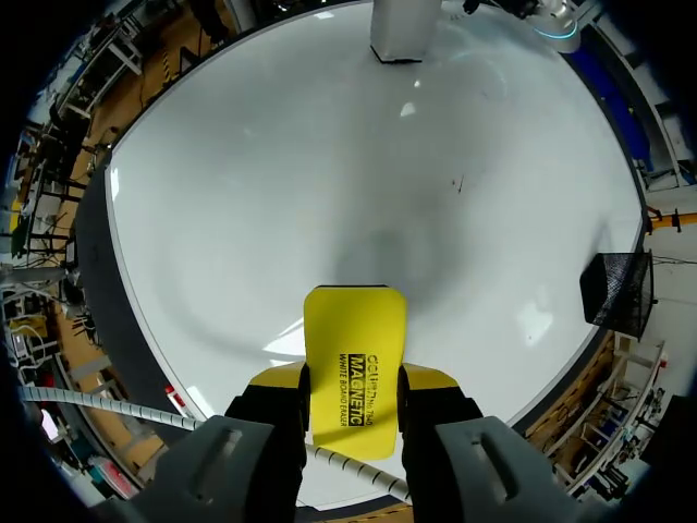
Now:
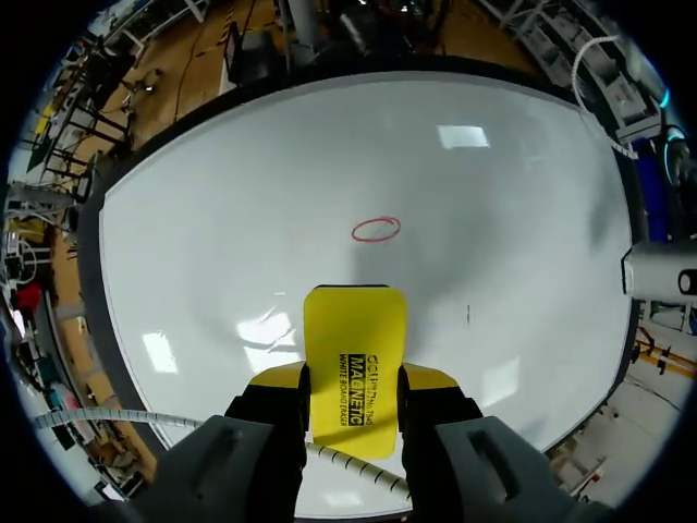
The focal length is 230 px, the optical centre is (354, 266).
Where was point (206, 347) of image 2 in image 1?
[256, 183]
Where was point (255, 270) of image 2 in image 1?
[306, 92]
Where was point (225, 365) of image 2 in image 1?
[285, 191]
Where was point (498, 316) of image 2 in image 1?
[507, 99]
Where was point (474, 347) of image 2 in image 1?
[506, 119]
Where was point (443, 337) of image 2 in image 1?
[479, 109]
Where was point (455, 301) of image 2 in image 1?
[470, 86]
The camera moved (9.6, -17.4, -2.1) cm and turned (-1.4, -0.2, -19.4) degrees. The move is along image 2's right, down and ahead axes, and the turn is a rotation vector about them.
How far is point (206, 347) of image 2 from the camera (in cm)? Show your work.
Same point in image 1: (256, 183)
Lens distortion: too large to triangulate
Depth by eye ≈ 18.5 cm
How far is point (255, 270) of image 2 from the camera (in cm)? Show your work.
Same point in image 1: (306, 92)
Lens distortion: too large to triangulate
Depth by eye ≈ 18.1 cm
